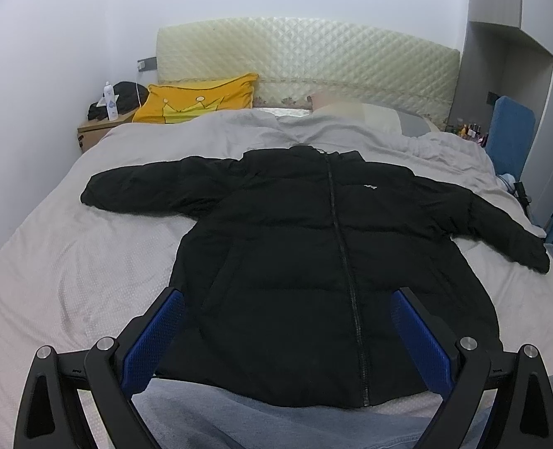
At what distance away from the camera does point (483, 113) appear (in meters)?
1.11

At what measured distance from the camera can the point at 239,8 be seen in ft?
3.26

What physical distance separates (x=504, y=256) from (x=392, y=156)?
506 mm

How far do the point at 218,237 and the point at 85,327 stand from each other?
1.010 ft

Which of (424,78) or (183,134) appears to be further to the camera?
(424,78)

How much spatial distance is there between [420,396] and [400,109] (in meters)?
1.20

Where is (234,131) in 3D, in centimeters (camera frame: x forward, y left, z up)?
(83.0, 14.7, 31.8)

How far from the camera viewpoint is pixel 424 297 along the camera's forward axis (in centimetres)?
35.1

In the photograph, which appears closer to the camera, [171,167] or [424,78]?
[171,167]

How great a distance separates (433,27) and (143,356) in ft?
5.56

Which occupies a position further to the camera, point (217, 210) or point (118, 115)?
point (118, 115)

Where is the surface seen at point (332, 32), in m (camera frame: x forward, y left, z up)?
(1.002, -0.273, 0.969)

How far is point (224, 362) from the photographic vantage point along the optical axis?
26.7 centimetres

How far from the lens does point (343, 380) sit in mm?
255

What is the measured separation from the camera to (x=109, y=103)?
1.03m

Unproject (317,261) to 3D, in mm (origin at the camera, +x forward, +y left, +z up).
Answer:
(409, -67, -61)

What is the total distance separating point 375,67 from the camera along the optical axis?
107.6 centimetres

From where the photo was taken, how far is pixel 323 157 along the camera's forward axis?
0.68m

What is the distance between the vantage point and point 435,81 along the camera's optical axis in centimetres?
104.7

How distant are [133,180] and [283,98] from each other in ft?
3.19

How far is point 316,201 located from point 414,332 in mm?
475

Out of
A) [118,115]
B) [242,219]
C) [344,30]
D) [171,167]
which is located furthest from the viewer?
[118,115]

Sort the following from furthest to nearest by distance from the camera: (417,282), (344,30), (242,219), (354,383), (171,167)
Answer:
1. (344,30)
2. (171,167)
3. (242,219)
4. (417,282)
5. (354,383)
